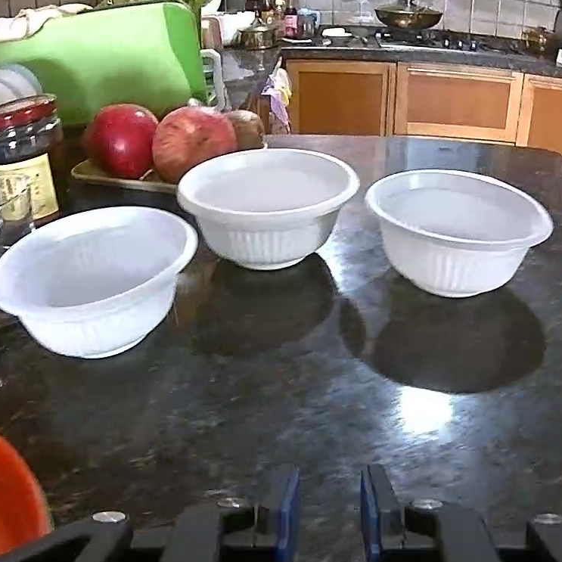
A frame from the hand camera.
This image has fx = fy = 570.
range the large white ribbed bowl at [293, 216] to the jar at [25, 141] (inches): 9
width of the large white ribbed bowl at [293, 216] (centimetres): 11
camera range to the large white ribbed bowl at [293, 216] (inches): 14
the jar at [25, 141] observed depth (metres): 0.38
